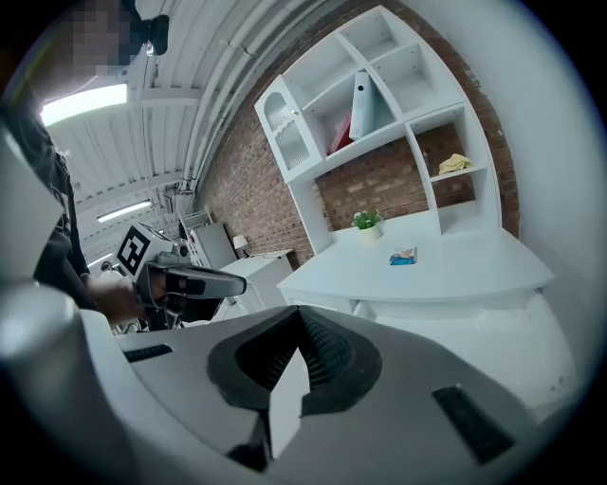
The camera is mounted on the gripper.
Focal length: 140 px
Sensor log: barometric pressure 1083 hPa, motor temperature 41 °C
- Out of the surface at (286, 317) and the packet located at (403, 257), which one is the farther away?
- Comparing the surface at (286, 317) with the packet located at (403, 257), the object at greater depth is the packet located at (403, 257).
- depth of the surface at (254, 272)
Roughly is fine.
- The distance from the camera to the surface at (254, 272) is 48 inches.
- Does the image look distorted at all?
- Yes, it has a strong fisheye curve with dark corners.
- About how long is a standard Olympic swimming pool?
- 50 metres
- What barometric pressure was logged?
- 1083 hPa
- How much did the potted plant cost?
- I can't tell from the photo.
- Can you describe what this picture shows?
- A wide-angle view from a gripper shows a white desk with shelves against a brick wall, with a plant and a few items on it, and a person holding a device at the left.
